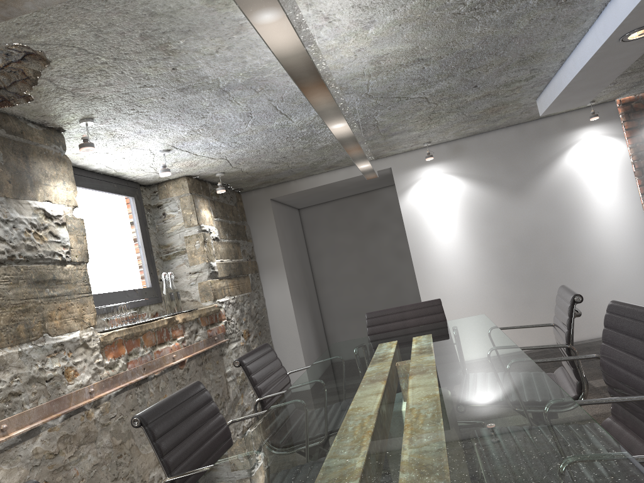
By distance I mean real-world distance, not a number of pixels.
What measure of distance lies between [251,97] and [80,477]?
203 cm

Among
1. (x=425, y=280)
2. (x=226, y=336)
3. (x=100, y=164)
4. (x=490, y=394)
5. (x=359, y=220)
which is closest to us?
(x=490, y=394)

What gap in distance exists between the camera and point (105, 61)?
2.25 metres

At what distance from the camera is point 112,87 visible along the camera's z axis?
251cm

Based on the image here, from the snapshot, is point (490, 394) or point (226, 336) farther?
point (226, 336)

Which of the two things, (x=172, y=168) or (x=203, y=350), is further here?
(x=172, y=168)

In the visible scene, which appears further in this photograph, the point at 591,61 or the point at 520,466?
the point at 591,61

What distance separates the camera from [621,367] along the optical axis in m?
1.72

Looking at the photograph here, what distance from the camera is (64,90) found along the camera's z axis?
7.98 ft

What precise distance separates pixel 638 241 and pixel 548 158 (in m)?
1.12

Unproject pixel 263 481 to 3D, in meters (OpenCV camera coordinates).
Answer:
(-0.13, 0.53, 1.23)

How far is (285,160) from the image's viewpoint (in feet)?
15.6

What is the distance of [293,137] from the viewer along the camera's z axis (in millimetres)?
4069

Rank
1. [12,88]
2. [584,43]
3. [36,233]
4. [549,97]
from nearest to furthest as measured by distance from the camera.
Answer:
[12,88] → [36,233] → [584,43] → [549,97]

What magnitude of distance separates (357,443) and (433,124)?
145 inches

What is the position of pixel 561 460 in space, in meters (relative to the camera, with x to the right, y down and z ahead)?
(0.43, 0.39, 1.00)

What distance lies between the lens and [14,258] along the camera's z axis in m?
2.37

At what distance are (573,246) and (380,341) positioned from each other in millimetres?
3108

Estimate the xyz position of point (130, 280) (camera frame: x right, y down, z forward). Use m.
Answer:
(-1.39, 0.28, 4.04)

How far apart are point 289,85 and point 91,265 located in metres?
1.76

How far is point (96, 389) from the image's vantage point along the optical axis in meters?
2.68

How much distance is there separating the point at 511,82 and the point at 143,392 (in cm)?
311

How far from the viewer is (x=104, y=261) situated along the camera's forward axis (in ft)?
12.4
